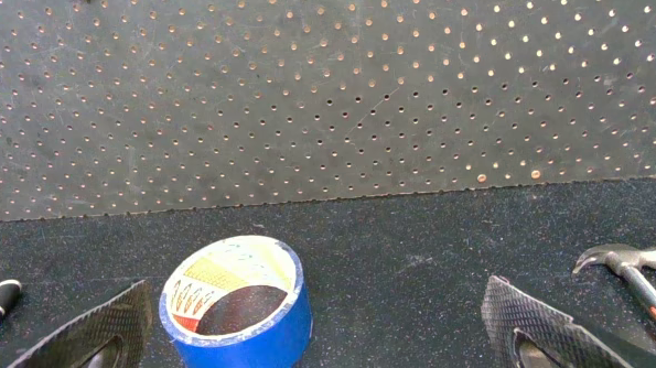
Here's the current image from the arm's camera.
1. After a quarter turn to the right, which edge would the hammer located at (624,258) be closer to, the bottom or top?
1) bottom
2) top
1)
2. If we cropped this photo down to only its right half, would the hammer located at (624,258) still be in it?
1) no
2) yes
2)
